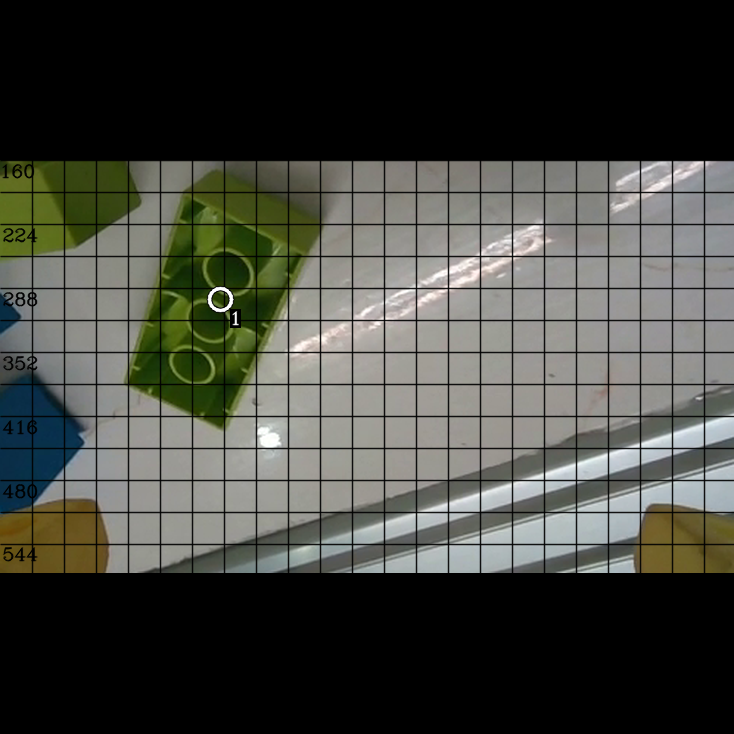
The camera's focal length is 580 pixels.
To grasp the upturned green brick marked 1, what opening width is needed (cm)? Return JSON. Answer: {"estimate_cm": 3.1}
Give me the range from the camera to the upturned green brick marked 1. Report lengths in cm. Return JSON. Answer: {"estimate_cm": 14.9}
